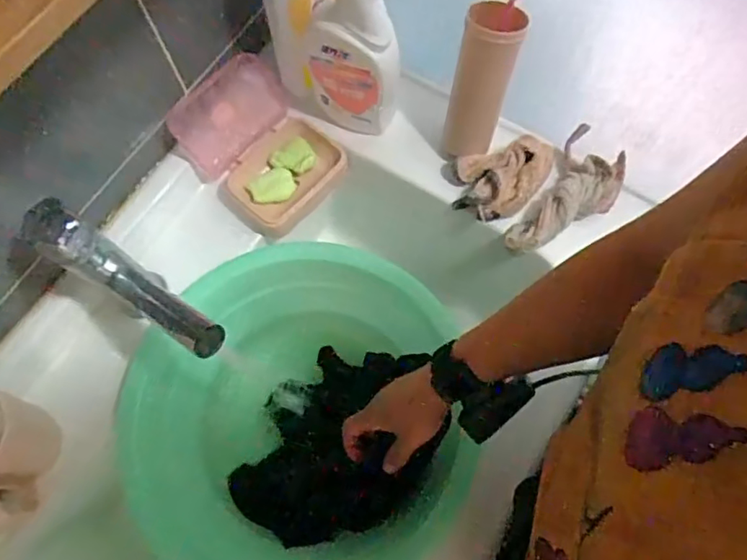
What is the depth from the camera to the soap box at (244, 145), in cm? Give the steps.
Edge pixels: (201, 84), (314, 210)
True span parallel to the image plane ≈ 18.1 cm
Apparent span = √((314 - 201)² + (210 - 84)²) = 169 px
Focal length ≈ 560 px
Distance from the camera = focal length × true span / apparent span = 560 × 18.1 / 169 = 60.0 cm
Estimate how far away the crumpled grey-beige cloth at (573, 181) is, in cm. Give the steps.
Edge pixels: (587, 125), (506, 247)
True span parallel to the image plane ≈ 15.6 cm
Apparent span = √((587 - 506)² + (247 - 125)²) = 146 px
Distance from the camera = focal length × true span / apparent span = 560 × 15.6 / 146 = 59.8 cm
